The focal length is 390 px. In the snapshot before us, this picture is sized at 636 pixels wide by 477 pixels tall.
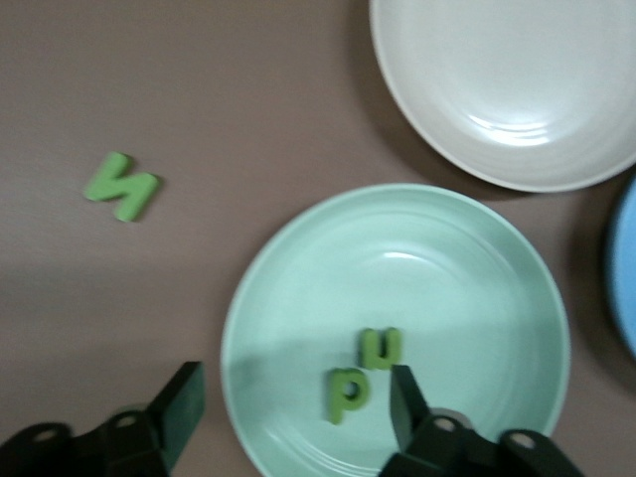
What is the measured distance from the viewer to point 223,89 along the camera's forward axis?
22.9cm

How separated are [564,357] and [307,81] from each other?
0.225m

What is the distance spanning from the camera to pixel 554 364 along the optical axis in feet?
0.745

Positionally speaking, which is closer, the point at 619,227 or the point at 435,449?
the point at 435,449

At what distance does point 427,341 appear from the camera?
23.9 centimetres

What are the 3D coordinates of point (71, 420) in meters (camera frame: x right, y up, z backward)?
(-0.148, -0.106, -0.226)

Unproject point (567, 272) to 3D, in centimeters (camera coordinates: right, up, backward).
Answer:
(16.4, -2.0, -25.3)

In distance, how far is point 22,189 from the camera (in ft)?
0.720

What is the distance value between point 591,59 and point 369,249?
191mm

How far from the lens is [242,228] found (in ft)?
0.764

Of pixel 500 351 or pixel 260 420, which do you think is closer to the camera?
pixel 260 420

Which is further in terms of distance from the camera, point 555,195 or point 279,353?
point 555,195

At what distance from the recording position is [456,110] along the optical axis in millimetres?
238

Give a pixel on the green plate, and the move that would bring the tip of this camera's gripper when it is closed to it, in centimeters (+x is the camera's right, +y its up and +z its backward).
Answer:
(467, 248), offset (10.0, 5.8, -7.1)

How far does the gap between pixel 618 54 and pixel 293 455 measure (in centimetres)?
32.2

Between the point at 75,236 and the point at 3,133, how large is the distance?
0.069m

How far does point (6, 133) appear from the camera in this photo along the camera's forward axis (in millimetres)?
218

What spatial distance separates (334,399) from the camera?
0.750 ft
